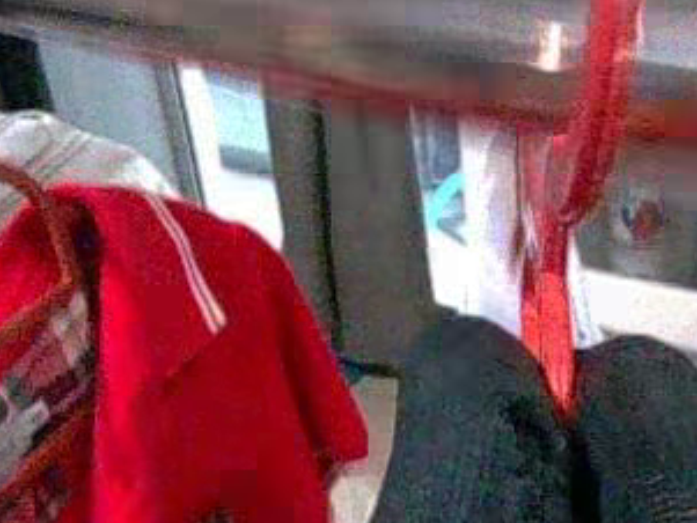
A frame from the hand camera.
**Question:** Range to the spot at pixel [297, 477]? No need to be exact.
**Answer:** 18 inches

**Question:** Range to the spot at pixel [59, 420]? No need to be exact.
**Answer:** 15 inches

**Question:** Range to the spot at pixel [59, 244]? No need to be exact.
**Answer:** 15 inches

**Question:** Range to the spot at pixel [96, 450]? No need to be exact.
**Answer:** 15 inches

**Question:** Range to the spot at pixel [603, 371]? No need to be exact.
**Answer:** 3 inches

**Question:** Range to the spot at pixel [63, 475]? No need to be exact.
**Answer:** 15 inches

